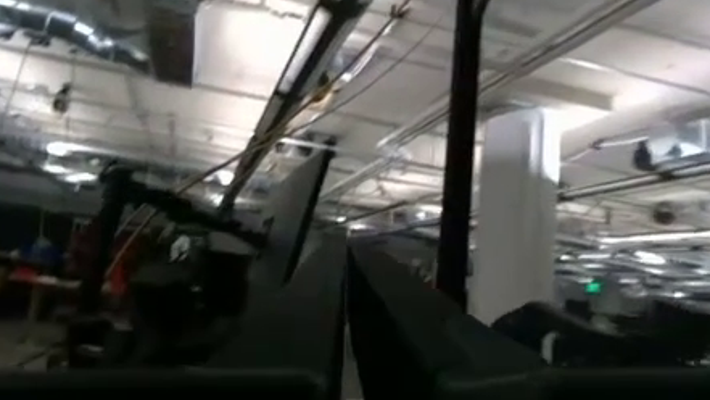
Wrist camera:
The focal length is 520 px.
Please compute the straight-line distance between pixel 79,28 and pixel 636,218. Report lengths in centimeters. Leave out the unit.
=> 464.2
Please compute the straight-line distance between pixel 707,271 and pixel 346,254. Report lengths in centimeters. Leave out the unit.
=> 560.8
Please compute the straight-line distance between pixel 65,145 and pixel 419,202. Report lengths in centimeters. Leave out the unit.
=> 313.7
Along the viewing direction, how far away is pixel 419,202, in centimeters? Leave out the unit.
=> 468.0
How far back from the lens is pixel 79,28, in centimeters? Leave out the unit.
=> 279.8
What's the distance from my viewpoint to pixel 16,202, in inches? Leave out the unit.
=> 158.6
